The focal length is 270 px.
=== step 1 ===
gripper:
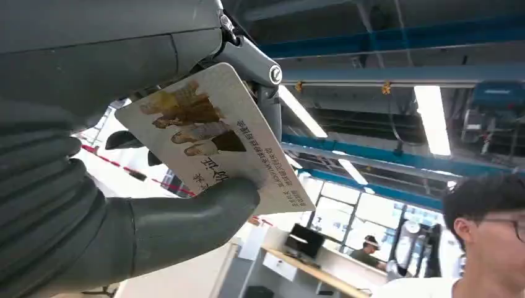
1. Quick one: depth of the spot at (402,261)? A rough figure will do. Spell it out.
One hundred forty-seven centimetres.
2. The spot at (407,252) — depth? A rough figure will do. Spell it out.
One hundred forty-seven centimetres.
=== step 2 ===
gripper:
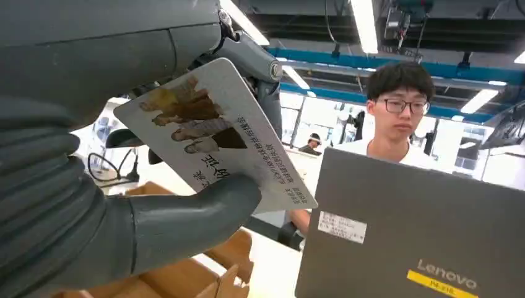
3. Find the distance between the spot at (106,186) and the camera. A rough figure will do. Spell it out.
Sixty-nine centimetres.
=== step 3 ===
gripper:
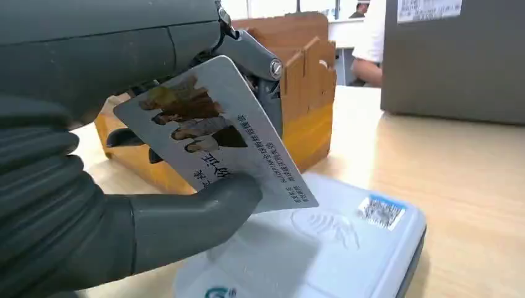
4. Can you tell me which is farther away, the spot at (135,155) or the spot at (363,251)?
The spot at (135,155).
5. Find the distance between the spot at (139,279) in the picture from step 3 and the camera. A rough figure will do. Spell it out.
Fifteen centimetres.
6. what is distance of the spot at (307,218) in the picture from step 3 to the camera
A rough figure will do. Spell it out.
Fifteen centimetres.
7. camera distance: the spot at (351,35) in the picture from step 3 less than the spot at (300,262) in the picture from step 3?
No.
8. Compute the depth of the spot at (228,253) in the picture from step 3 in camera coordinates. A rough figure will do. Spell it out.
Thirteen centimetres.
